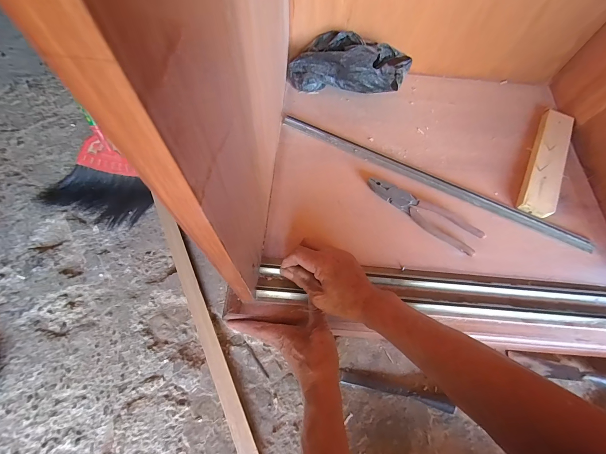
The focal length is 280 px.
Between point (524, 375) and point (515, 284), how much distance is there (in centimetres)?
21.8

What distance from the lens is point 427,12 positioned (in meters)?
0.513

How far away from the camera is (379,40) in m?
0.559

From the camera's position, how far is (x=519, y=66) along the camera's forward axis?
23.11 inches

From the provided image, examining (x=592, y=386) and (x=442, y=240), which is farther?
(x=592, y=386)

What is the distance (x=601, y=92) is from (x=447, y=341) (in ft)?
1.836

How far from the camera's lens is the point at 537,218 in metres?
0.464

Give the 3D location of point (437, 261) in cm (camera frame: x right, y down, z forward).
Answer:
(20.8, 5.3, 43.6)

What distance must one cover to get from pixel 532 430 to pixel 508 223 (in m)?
0.316

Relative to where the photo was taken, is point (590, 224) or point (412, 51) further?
point (412, 51)

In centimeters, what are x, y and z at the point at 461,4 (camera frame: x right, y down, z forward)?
(28.2, -39.6, 50.3)

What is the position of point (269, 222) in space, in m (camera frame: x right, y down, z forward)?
(-0.054, -0.007, 0.452)

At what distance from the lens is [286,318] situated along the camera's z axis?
408 millimetres

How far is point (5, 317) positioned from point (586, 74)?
1150 millimetres

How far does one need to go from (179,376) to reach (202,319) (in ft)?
0.322

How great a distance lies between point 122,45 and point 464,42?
68.2 cm

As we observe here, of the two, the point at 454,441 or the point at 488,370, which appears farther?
the point at 454,441

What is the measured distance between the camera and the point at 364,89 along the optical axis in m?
0.546

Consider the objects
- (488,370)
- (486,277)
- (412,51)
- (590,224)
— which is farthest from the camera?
(412,51)

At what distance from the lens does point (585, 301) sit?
16.19 inches

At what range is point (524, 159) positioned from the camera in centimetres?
52.5

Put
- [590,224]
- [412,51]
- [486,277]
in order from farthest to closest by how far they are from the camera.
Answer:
[412,51] > [590,224] > [486,277]

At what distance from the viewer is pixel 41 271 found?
543 millimetres
